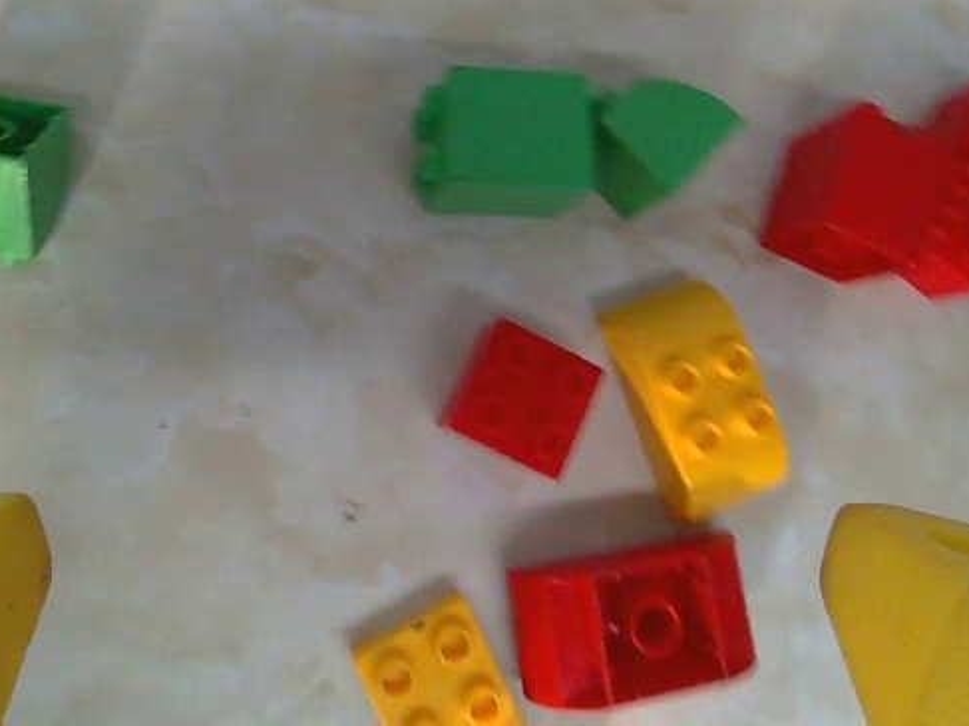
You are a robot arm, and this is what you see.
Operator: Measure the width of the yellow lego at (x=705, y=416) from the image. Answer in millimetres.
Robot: 35
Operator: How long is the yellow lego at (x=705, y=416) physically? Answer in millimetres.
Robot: 58
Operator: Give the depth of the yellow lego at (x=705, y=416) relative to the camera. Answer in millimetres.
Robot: 205
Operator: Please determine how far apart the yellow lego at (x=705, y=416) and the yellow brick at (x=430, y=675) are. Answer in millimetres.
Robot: 95
